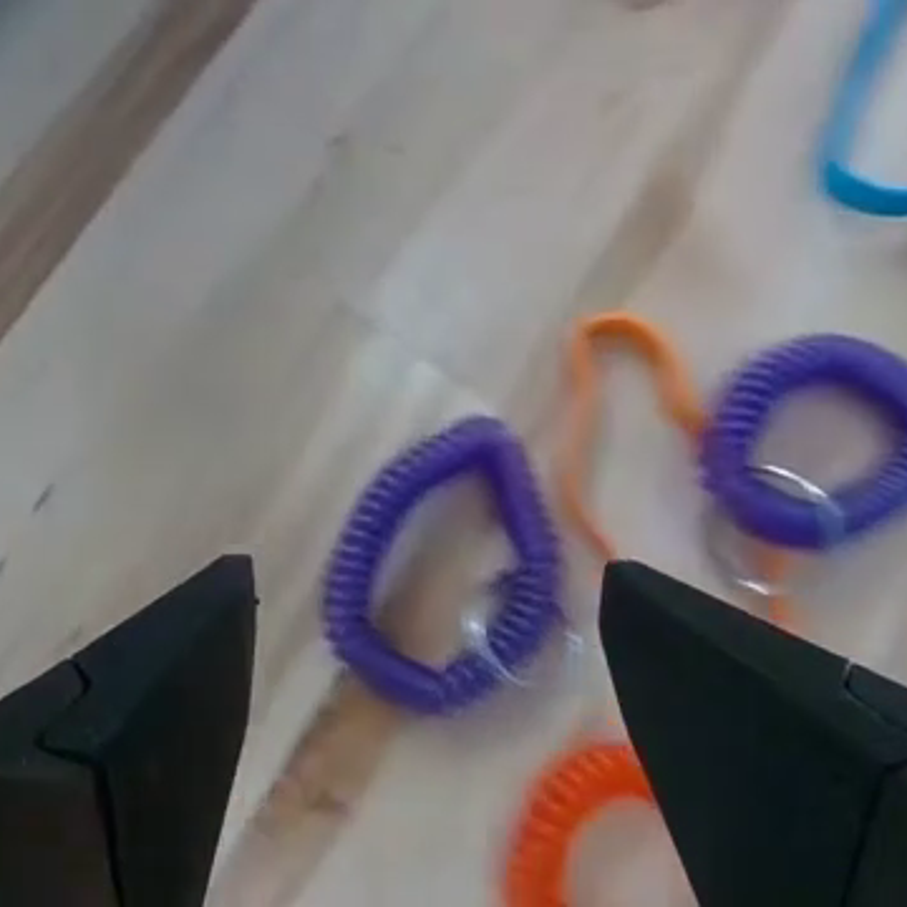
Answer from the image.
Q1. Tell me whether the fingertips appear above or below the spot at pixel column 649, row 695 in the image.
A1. Above

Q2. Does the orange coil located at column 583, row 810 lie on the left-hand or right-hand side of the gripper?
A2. right

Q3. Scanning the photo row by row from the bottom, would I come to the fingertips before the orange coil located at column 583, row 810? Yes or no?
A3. No

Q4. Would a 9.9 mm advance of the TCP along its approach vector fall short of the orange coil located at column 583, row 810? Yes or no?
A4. Yes

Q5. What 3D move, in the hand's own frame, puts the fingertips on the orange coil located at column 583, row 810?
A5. Right by 33 mm, then down by 58 mm, then forward by 24 mm

